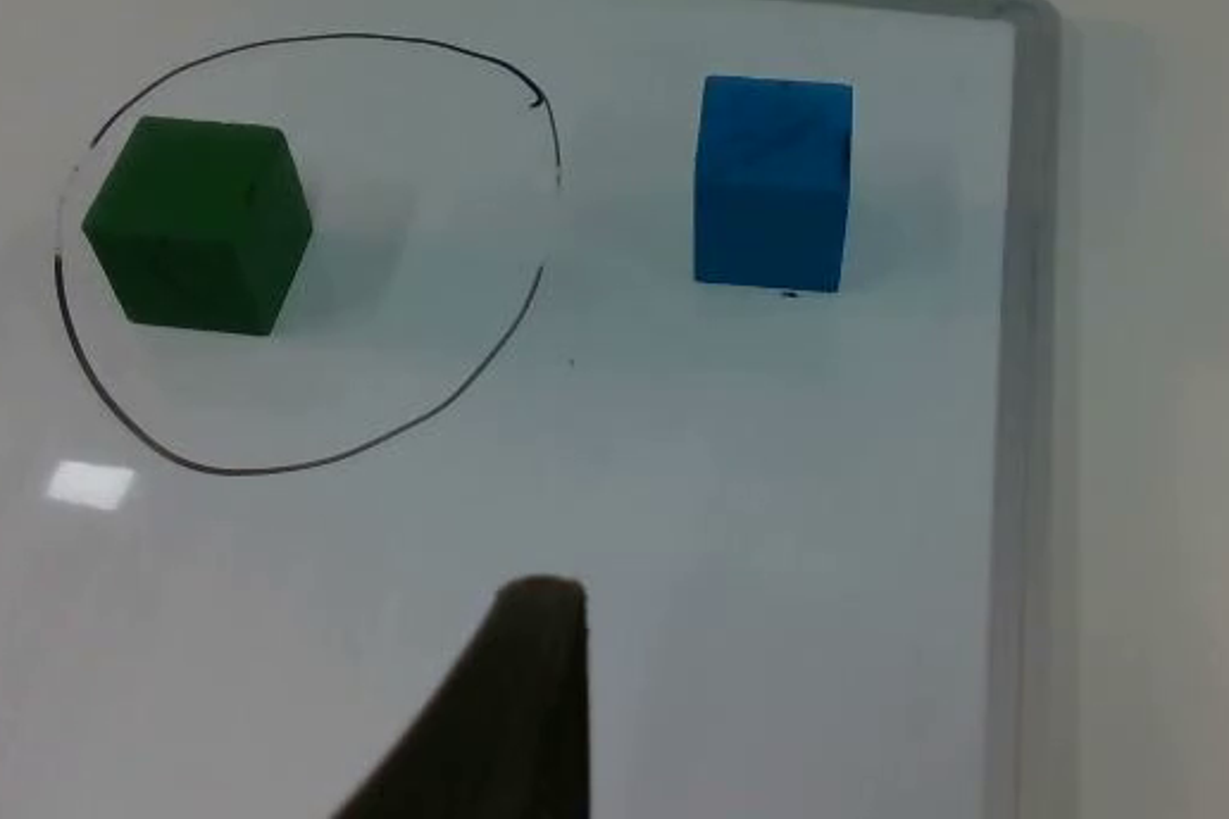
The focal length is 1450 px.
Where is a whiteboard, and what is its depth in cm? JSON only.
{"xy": [775, 479], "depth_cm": 43.3}
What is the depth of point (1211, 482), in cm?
43.1
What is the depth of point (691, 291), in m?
0.483
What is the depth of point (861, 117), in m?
0.534
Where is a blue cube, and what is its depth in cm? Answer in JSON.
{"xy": [775, 139], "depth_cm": 45.5}
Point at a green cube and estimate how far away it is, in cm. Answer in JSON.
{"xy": [198, 224], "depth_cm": 44.2}
